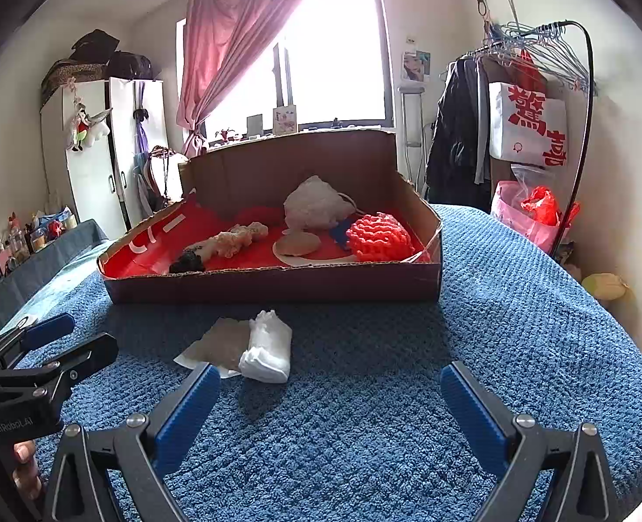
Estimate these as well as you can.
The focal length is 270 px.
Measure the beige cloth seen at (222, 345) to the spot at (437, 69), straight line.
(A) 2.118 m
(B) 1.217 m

(A)

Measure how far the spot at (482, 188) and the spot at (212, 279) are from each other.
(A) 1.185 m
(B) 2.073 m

(A)

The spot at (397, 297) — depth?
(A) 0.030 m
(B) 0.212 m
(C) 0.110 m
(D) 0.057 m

(B)

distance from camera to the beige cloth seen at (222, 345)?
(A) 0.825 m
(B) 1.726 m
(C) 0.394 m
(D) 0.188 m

(D)

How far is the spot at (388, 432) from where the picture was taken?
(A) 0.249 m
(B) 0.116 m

(B)

